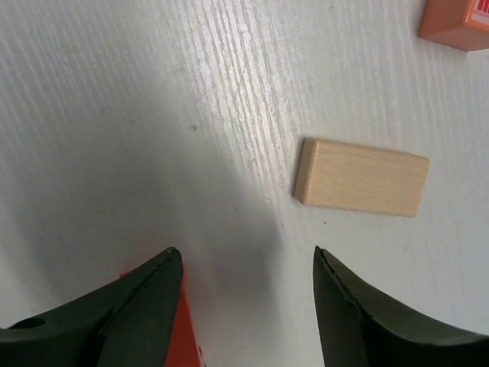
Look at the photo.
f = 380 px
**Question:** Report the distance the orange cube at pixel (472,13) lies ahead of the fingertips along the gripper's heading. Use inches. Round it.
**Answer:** 3 in

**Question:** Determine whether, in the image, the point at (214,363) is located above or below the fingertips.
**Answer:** Below

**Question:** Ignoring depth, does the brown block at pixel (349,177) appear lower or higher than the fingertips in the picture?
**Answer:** Higher

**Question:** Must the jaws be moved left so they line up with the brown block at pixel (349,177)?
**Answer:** No

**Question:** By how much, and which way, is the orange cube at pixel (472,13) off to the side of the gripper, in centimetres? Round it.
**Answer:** Right: 9 cm

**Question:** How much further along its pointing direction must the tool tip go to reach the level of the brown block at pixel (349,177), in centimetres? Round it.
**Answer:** 4 cm

